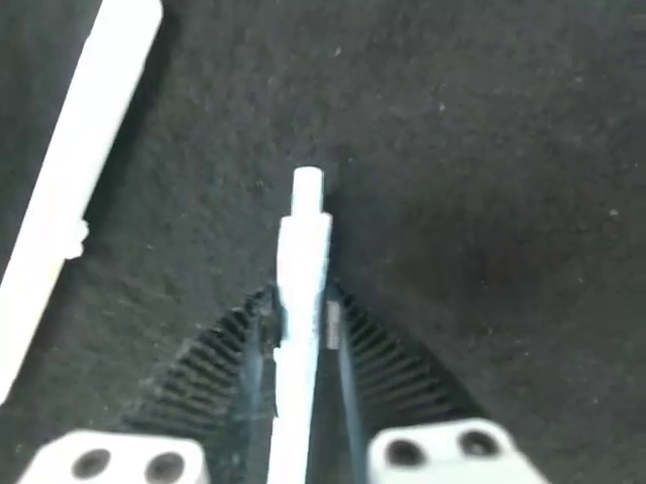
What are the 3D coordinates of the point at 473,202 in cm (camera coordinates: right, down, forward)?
(4.3, -0.9, 12.6)

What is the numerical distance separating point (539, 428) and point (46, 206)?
0.554 ft

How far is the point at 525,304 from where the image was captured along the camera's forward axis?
138mm

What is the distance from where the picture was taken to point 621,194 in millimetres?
123

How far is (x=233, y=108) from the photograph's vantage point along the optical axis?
11.8 centimetres

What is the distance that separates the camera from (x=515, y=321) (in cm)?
14.1

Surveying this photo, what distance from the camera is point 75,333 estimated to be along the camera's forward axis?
148 mm

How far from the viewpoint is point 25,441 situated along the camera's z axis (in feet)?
0.555

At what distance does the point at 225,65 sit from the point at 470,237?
0.265 feet

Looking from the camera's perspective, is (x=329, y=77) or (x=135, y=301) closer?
(x=329, y=77)

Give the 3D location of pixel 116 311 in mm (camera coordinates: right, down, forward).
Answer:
(-63, 23, 144)

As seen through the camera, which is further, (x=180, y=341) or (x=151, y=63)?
(x=180, y=341)

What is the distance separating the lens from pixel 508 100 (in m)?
0.115

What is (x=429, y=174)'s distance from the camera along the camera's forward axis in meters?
0.123

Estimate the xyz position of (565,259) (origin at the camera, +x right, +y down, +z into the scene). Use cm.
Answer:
(7.1, 0.7, 13.2)

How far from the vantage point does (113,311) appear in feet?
0.473

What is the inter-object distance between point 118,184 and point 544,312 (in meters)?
0.130

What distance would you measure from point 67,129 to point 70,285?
50mm

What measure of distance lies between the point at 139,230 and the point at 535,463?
15.7 cm

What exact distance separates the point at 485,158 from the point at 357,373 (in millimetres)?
66
